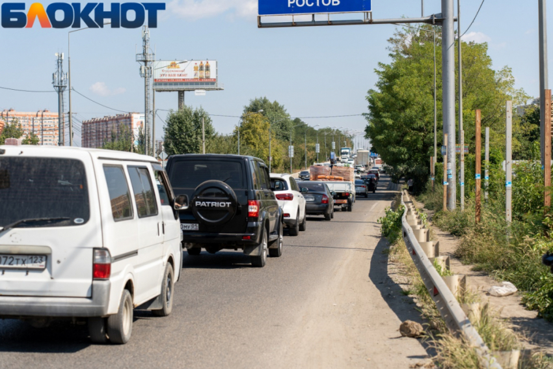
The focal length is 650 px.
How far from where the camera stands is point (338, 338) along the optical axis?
6.80 m

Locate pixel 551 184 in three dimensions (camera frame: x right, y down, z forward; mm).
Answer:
(4560, 0, 10742)

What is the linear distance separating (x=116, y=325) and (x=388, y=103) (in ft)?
146

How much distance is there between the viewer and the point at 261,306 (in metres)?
8.40

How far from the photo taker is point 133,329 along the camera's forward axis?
702cm

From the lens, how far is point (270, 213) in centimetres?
1281

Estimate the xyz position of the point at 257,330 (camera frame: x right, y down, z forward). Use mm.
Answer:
(-200, 1583, 7000)

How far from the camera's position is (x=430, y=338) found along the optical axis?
6.64 meters

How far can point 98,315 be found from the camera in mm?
5652

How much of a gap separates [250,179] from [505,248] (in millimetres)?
4532

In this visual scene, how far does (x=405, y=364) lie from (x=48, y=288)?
3.21m

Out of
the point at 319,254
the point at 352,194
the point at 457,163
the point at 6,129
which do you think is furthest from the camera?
the point at 6,129

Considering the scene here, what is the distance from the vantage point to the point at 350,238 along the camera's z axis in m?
18.5

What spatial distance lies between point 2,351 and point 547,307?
5.88 metres

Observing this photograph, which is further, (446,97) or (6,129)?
(6,129)

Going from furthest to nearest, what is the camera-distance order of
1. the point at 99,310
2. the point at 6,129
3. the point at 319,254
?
the point at 6,129 > the point at 319,254 > the point at 99,310

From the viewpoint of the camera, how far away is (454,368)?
199 inches

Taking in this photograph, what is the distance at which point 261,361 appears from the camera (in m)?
5.81

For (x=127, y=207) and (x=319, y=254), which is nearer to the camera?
(x=127, y=207)

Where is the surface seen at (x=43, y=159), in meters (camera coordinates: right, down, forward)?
(-2.10, -0.23, 5.84)

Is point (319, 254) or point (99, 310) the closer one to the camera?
point (99, 310)

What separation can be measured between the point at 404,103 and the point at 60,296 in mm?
44134

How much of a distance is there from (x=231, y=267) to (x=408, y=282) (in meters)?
3.55
